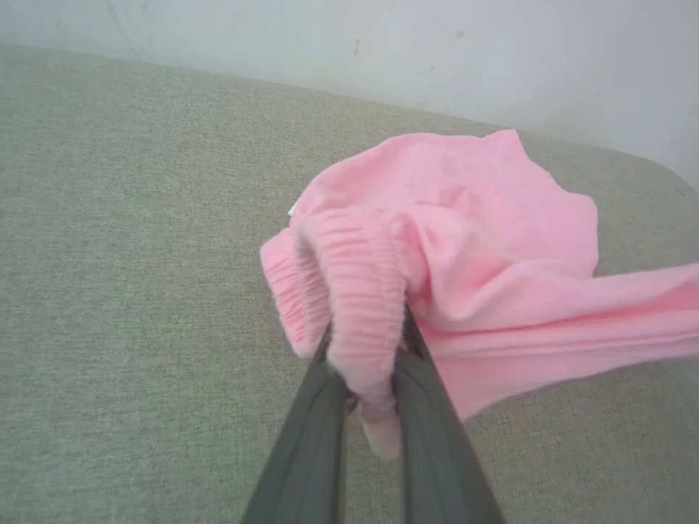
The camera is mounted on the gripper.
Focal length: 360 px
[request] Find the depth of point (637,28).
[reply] 17.1 in
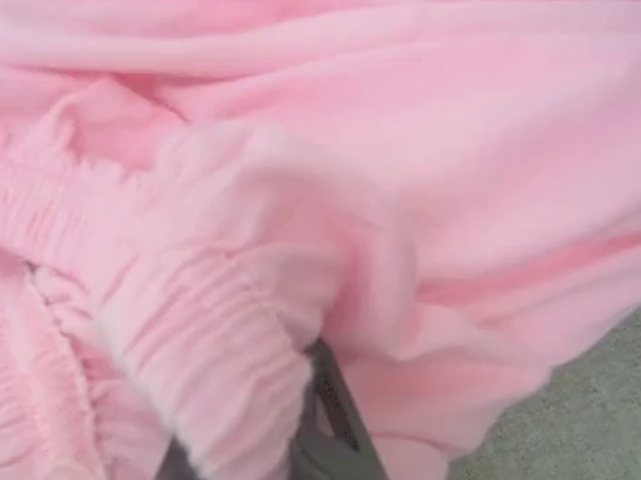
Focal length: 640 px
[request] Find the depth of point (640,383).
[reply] 6.6 in
